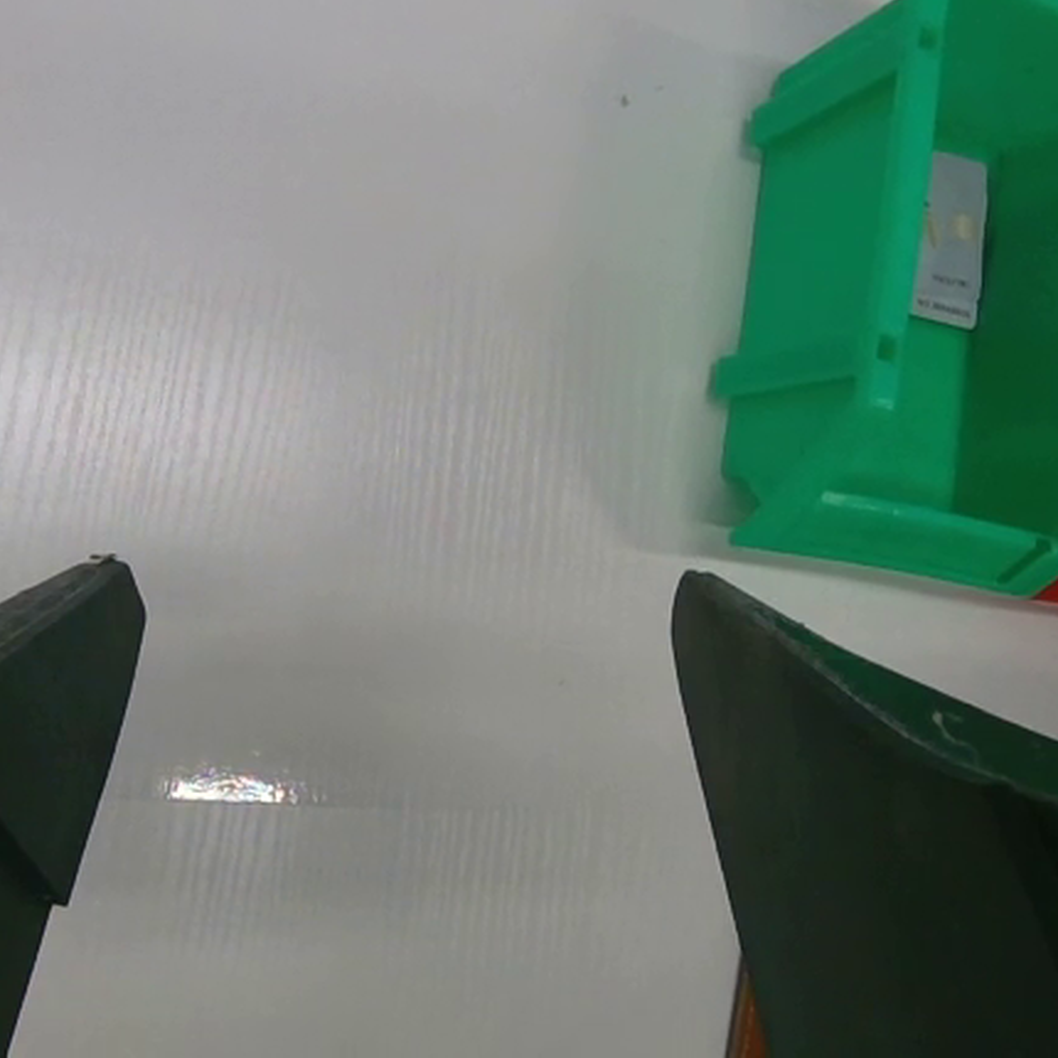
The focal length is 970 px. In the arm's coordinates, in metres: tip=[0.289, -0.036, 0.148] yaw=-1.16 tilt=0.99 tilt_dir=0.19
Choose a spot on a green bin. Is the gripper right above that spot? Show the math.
Green bin: pixel (1042, 404)
Going straight down, the gripper lands at: (274, 558)
Error right in the picture ~ 0.249 m
Error up in the picture ~ 0.052 m
Picture right, in the arm's axes = (cos(yaw), sin(yaw)) = (cos(-1.16), sin(-1.16)) = (0.399, -0.917)
Picture up, in the arm's axes = (-sin(yaw), cos(yaw)) = (0.917, 0.399)
Move = error right * picture right + error up * picture up = 0.249 * (0.399, -0.917) + 0.052 * (0.917, 0.399) = (0.147, -0.208) m
New position = tip + move = (0.289, -0.036) + (0.147, -0.208) = (0.436, -0.244) m
Length of the move = sqrt(0.147**2 + (-0.208)**2) = 0.255 m
Lined up (within 0.02 m)? 0.255 >= 0.02, so no
